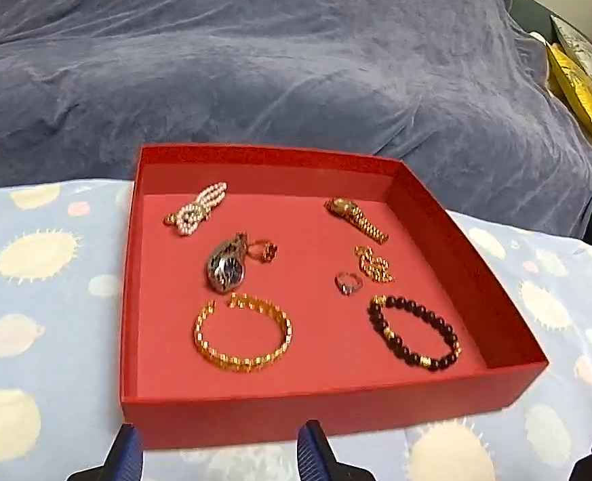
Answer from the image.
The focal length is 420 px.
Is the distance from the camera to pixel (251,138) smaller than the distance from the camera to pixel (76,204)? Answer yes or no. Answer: no
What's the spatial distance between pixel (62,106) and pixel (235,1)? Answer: 57.2 centimetres
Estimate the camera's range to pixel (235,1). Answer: 99.0 centimetres
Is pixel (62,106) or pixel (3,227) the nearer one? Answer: pixel (3,227)
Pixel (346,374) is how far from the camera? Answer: 24.0 centimetres
